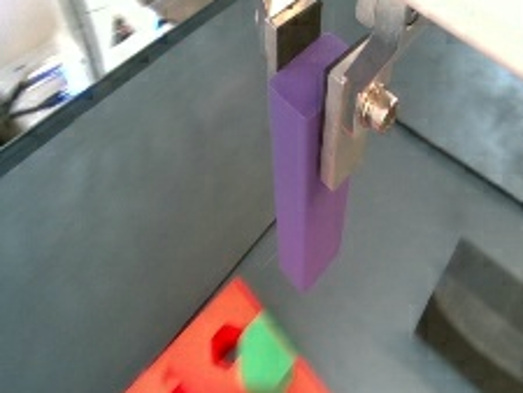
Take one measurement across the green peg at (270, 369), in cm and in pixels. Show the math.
Real span ≈ 3.7 cm
Opposite edges: (240, 369), (291, 369)
Apparent span = 291 − 240 = 51 px
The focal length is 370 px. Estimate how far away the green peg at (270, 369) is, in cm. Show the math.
Depth = focal length × real span ÷ apparent span = 370 × 3.7 ÷ 51 = 26.8 cm
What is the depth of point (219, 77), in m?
0.458
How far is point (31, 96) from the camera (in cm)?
60.6
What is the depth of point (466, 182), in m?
0.541
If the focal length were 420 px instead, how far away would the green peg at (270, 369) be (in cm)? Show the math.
Depth = focal length × real span ÷ apparent span = 420 × 3.7 ÷ 51 = 30.5 cm
